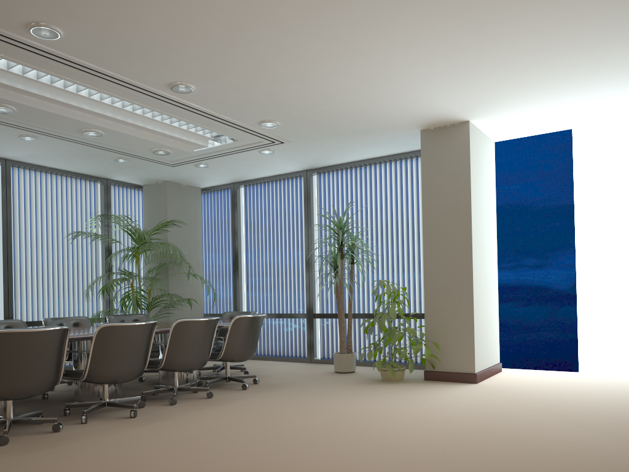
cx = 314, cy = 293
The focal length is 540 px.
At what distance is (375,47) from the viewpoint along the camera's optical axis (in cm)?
437

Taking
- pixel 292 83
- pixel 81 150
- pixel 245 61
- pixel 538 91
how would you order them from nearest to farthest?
pixel 245 61, pixel 292 83, pixel 538 91, pixel 81 150

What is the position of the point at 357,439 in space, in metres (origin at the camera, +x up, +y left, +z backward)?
(-1.06, -0.31, -3.93)

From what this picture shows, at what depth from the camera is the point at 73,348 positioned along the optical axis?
568cm

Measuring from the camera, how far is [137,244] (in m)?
8.29

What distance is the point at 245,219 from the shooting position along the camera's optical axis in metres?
9.34

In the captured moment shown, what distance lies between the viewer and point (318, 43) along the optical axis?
4.28 meters

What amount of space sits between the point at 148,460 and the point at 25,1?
3.14 meters

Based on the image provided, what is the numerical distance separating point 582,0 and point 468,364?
12.5 ft

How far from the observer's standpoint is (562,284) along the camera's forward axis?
3045 centimetres

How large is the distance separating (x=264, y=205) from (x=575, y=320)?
26254 mm

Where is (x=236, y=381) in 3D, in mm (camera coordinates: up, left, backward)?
(-1103, 978, -6767)

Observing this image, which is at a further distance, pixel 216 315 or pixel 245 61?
pixel 216 315

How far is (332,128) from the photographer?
644 centimetres

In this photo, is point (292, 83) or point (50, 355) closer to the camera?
point (50, 355)

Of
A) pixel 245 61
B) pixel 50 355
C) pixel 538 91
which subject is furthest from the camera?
pixel 538 91

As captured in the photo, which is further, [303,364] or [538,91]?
[303,364]

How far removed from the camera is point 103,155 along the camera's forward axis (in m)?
7.41

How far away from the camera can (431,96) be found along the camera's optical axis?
549 cm

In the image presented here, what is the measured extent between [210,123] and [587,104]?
4.13m

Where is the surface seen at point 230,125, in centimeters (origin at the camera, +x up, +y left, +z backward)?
(193, 96, -620)

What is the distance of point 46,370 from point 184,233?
5.39 metres

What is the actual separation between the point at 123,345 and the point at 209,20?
2.71 meters
